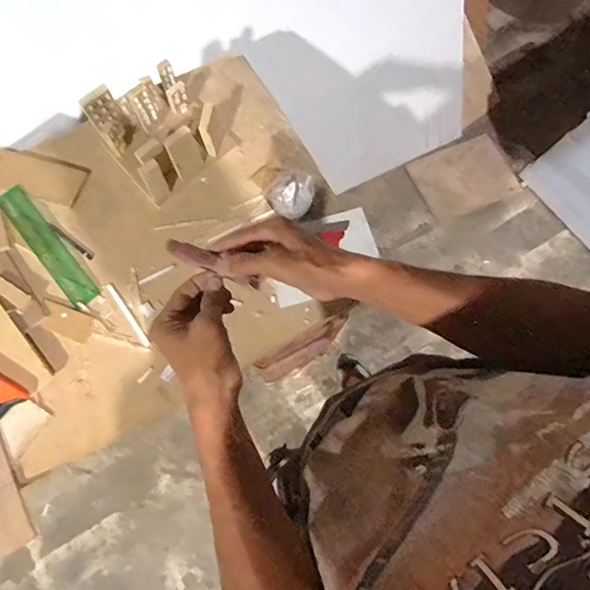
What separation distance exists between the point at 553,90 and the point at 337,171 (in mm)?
1035

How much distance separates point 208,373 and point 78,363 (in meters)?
0.36

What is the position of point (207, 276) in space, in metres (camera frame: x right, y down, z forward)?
(-0.093, -0.021, 0.456)

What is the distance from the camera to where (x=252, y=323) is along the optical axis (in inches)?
27.57

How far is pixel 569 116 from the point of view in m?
1.90

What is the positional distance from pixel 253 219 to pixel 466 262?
1.09 meters

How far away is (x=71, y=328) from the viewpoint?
2.168ft

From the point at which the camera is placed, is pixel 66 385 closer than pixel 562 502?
No

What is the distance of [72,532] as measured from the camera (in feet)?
4.29

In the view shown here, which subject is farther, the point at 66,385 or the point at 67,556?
the point at 67,556

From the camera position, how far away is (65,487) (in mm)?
1336

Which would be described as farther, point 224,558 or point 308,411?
point 308,411

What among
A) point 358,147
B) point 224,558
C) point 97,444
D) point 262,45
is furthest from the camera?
point 358,147

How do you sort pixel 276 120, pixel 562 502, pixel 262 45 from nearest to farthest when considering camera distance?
pixel 562 502, pixel 276 120, pixel 262 45

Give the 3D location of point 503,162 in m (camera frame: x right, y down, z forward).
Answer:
(0.764, -0.496, 1.650)

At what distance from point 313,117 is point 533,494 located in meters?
1.44

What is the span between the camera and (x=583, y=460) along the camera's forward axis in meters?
0.24

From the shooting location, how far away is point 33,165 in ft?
2.38

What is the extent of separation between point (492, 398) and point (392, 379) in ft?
0.35

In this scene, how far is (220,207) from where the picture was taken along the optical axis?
73.8 centimetres

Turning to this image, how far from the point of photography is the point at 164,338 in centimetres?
41.7

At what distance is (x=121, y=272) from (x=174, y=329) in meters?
0.33

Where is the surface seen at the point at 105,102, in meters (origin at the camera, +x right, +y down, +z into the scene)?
(-0.308, -0.313, 0.663)
